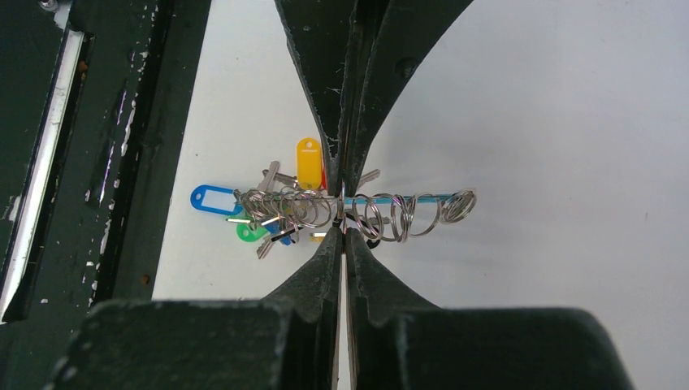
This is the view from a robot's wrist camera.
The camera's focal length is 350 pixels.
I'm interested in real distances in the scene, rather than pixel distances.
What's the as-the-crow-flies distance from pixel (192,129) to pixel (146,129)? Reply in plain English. Around 3.9cm, point to point.
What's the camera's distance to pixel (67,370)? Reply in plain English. About 3.0cm.
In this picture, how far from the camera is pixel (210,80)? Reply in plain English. 31.0cm, roughly.
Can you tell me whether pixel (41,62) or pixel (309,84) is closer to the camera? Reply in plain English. Pixel (309,84) is in front.
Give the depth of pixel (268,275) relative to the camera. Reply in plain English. That's 30.6cm.
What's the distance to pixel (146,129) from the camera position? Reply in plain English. Depth: 30.0cm.
